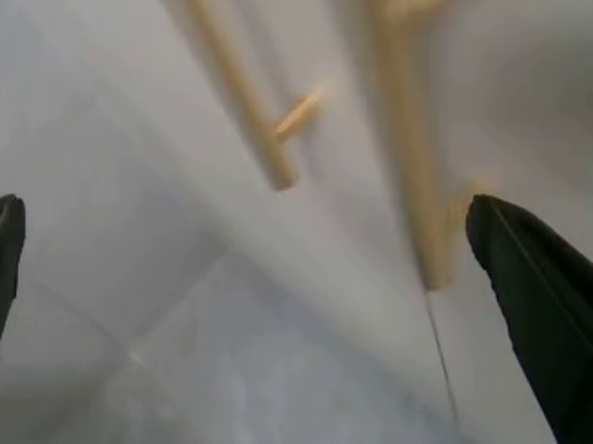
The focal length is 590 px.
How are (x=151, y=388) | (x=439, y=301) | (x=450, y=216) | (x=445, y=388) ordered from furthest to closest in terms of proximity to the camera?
1. (x=151, y=388)
2. (x=445, y=388)
3. (x=439, y=301)
4. (x=450, y=216)

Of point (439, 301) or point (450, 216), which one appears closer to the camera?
point (450, 216)

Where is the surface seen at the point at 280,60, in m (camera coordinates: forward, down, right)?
(0.254, -0.068, -0.008)

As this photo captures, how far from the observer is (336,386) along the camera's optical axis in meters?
0.802

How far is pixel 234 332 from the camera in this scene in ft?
2.900

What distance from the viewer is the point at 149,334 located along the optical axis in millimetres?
919

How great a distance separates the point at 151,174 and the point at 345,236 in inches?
17.37

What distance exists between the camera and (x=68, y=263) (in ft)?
2.421

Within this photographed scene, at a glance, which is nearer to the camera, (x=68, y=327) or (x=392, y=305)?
(x=392, y=305)

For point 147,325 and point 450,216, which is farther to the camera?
point 147,325

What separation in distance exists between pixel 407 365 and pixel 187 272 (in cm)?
45.1

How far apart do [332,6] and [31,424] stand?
2.829 ft

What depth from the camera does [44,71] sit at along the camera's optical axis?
578mm

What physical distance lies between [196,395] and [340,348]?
217 mm

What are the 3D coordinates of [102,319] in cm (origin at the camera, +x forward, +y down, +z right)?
(83.5, 14.3, -28.2)

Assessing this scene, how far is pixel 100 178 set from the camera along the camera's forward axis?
700 mm

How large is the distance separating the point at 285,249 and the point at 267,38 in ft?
0.924

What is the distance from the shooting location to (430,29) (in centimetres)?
18.1

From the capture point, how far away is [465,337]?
380mm

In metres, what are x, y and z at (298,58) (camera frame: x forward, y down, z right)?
(0.243, -0.066, 0.000)

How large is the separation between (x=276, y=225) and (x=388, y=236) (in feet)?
0.526

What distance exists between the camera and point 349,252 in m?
0.393

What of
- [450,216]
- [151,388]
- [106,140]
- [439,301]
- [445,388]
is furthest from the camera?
[151,388]
